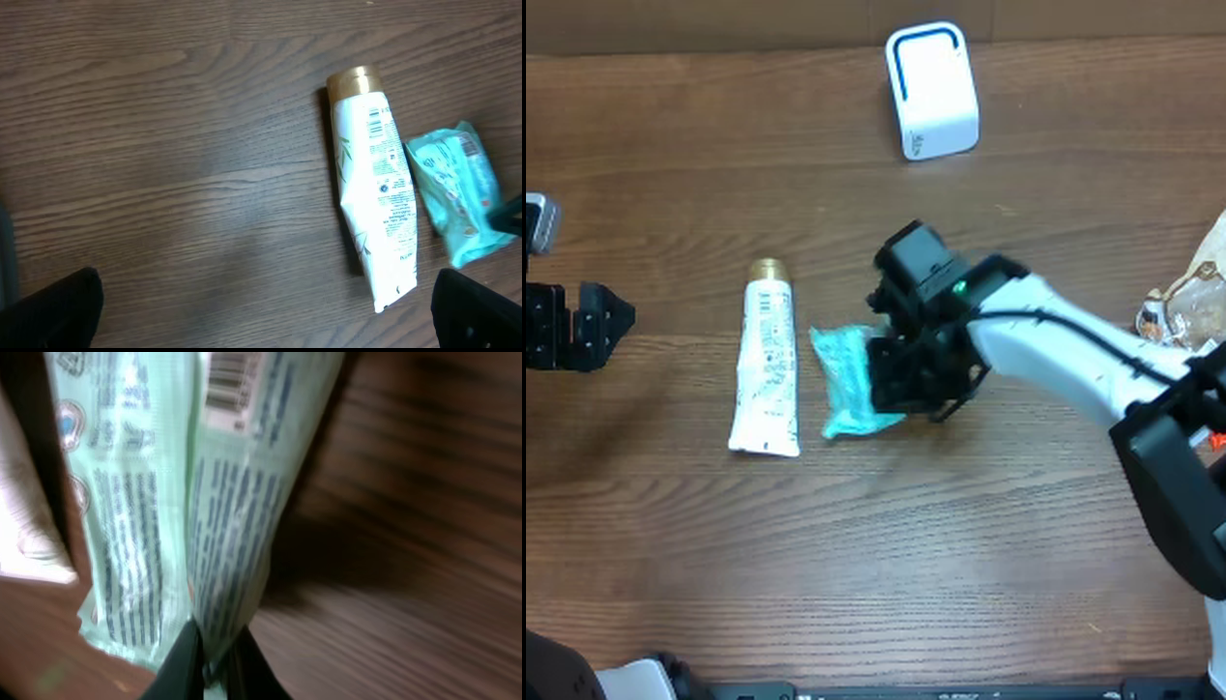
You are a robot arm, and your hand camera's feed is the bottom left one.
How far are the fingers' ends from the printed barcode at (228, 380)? The distance from the fingertips to the printed barcode at (228, 380) is 7.3 cm.
